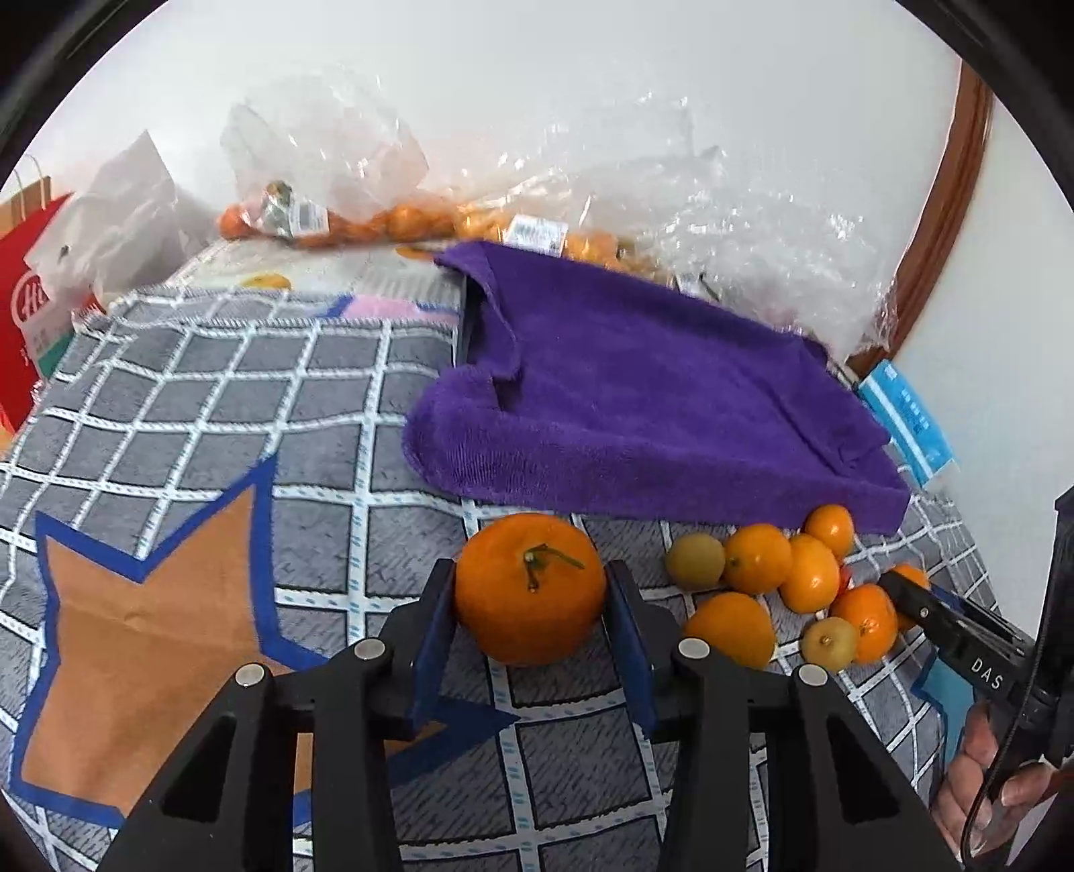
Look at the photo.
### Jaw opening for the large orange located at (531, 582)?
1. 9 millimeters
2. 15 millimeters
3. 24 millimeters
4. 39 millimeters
4.

